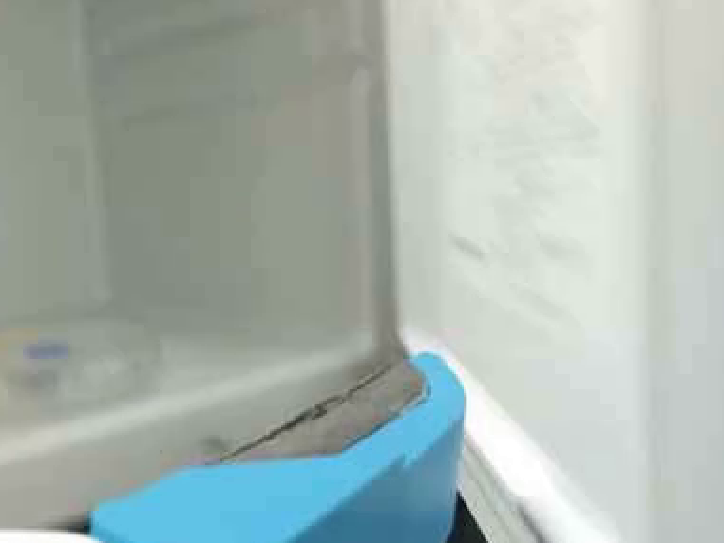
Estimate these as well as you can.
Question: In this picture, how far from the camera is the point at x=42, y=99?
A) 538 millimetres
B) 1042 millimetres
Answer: A

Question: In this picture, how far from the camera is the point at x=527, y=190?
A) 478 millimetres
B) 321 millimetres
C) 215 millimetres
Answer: C

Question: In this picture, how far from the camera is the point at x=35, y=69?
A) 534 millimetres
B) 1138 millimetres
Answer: A

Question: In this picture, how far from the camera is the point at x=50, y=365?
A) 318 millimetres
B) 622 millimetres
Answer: A

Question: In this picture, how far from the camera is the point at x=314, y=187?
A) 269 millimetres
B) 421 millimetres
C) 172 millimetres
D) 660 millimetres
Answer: B

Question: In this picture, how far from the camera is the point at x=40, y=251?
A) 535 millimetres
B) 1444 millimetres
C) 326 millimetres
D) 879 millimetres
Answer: A

